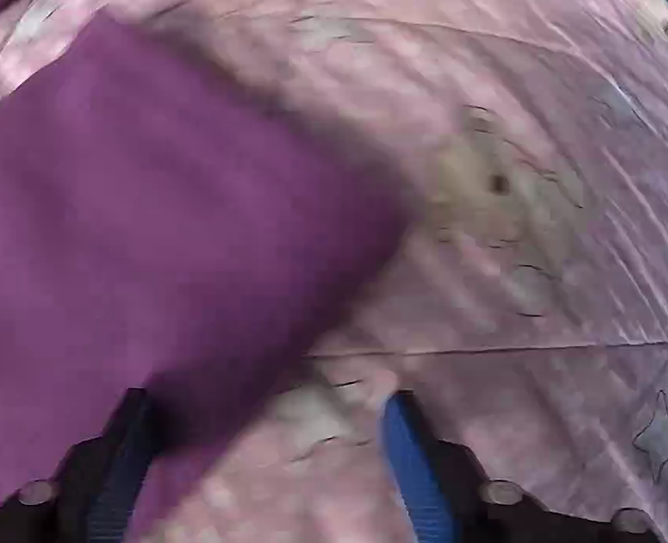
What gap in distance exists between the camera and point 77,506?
0.07 m

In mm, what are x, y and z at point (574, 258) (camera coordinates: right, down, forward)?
(89, -5, 160)

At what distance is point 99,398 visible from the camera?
0.12 m

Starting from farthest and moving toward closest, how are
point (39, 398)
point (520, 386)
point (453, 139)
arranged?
point (453, 139), point (520, 386), point (39, 398)

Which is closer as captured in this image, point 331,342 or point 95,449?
point 95,449

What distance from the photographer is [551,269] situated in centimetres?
15.7

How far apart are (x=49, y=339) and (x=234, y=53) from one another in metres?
0.13

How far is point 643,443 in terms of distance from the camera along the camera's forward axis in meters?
0.14

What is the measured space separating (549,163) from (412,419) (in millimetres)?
121

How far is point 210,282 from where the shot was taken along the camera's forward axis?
127 millimetres

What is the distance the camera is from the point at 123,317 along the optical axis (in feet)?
0.40

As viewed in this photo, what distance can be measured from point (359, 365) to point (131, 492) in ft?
0.24

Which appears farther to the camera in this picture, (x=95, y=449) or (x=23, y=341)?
(x=23, y=341)

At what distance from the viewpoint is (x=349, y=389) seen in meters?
0.14

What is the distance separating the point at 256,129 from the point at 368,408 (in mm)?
91

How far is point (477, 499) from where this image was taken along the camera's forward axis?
7.6 cm

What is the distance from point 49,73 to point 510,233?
0.18 m

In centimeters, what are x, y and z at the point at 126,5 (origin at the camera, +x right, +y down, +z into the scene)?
(-8.9, -12.0, 17.3)

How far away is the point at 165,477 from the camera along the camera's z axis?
0.12m

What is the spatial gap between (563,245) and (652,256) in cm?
4.8

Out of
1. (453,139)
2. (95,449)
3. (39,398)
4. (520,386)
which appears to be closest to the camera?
(95,449)

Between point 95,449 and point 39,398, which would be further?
point 39,398

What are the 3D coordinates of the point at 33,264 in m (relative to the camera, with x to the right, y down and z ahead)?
(-0.092, -0.002, 0.125)
